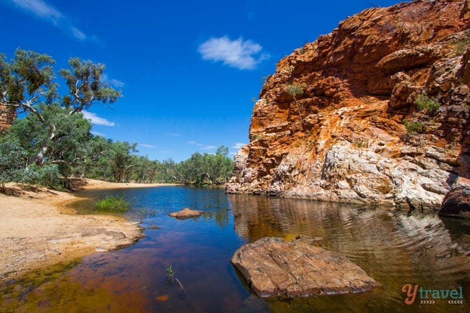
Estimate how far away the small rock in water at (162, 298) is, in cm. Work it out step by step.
Edge pixels: (155, 299), (168, 296)
Actual size ≈ 33.2 cm
Apparent size = √((168 - 155)² + (299 - 296)²) = 13 px
Focal length ≈ 230 px
Depth = focal length × actual size / apparent size = 230 × 33.2 / 13 = 587.4 cm
